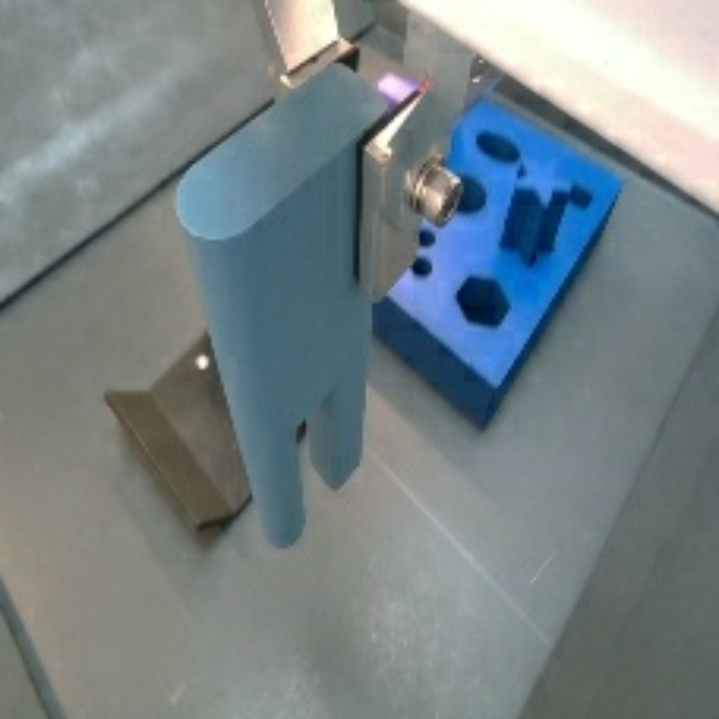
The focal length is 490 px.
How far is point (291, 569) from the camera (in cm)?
35.5
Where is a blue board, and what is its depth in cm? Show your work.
Pixel: (480, 291)
Edge pixels: (416, 371), (552, 140)
Apparent size = sqrt((552 - 416)^2 + (371 - 140)^2) = 268 px
True size: about 23.2 cm
Depth = focal length * true size / apparent size = 490 * 23.2 / 268 = 42.4 cm
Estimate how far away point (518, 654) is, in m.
0.323
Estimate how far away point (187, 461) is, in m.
0.381
